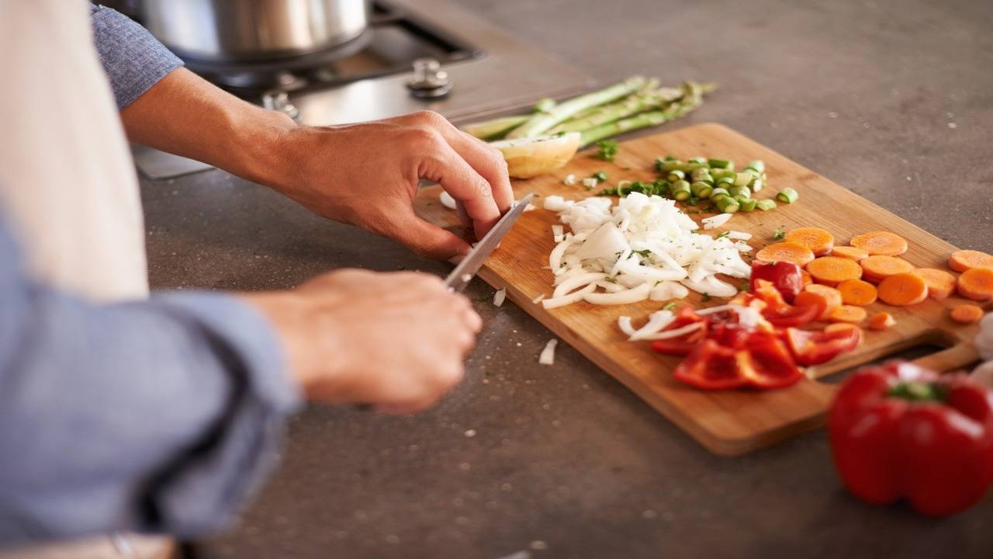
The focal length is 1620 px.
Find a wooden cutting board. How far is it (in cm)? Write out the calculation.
Location: (649, 367)
Opposite edges: (419, 212), (971, 335)
Apparent size = √((971 − 419)² + (335 − 212)²) = 566 px
True size ≈ 38.7 cm
Depth = focal length × true size ÷ apparent size = 1620 × 38.7 ÷ 566 = 110.8 cm
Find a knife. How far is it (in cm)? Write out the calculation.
Location: (485, 248)
Opposite edges: (449, 289), (532, 191)
Apparent size = √((532 − 449)² + (289 − 191)²) = 128 px
True size ≈ 9.0 cm
Depth = focal length × true size ÷ apparent size = 1620 × 9.0 ÷ 128 = 113.9 cm
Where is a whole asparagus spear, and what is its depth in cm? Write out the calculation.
Location: (575, 108)
Opposite edges: (506, 137), (644, 78)
Apparent size = √((644 − 506)² + (137 − 78)²) = 150 px
True size ≈ 13.2 cm
Depth = focal length × true size ÷ apparent size = 1620 × 13.2 ÷ 150 = 142.6 cm
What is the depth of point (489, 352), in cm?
109.2
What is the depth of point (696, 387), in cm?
102.5
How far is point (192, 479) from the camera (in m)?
0.840
